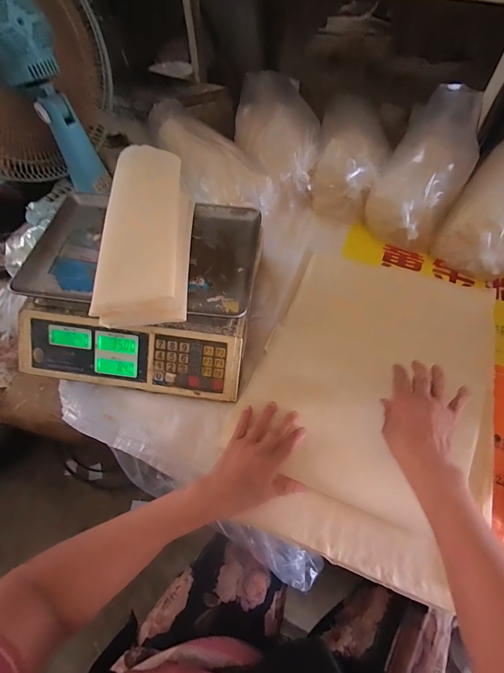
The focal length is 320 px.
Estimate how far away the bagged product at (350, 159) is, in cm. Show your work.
Endpoints: (362, 99), (340, 221)
Real size ≈ 25.8 cm
Size in pixels = √((362 − 340)² + (221 − 99)²) = 124 px
Distance from the camera = focal length × real size / size in pixels = 320 × 25.8 / 124 = 66.6 cm
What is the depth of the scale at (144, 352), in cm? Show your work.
Endpoints: (9, 287), (252, 287)
Real size ≈ 39.2 cm
Size in pixels = 252 − 9 = 243 px
Distance from the camera = focal length × real size / size in pixels = 320 × 39.2 / 243 = 51.6 cm
